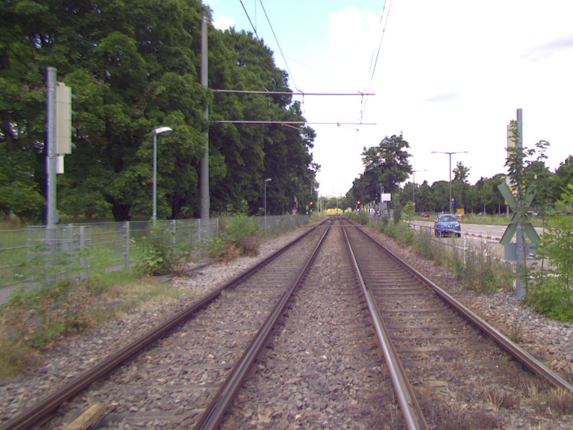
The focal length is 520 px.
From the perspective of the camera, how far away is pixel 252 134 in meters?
39.0

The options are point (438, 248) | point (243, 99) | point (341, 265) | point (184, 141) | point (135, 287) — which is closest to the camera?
point (135, 287)

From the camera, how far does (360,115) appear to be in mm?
25979

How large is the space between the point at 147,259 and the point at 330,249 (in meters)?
11.9

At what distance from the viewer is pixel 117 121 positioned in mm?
22035

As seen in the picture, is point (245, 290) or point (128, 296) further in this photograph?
point (245, 290)

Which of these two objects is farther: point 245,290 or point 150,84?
point 150,84

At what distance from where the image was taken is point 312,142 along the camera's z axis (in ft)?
196

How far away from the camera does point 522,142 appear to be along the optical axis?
932cm

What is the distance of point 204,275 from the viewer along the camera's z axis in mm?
14007

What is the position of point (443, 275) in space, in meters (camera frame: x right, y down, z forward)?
(3.93, 1.46, 12.57)

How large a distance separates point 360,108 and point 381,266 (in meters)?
12.2

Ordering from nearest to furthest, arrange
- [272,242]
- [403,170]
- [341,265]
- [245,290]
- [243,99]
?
[245,290] < [341,265] < [272,242] < [243,99] < [403,170]

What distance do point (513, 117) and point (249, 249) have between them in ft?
44.0

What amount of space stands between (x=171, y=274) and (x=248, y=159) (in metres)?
29.4

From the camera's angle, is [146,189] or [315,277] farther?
[146,189]

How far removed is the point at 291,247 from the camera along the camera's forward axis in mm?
24794

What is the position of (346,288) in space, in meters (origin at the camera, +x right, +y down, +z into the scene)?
(1.34, 1.57, 11.36)

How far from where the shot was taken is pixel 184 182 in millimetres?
24891

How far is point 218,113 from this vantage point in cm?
3260

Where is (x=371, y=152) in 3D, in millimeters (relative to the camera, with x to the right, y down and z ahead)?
(12192, -8612, 72534)

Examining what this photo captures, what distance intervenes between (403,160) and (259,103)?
3837 cm

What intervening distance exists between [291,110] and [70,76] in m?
35.5
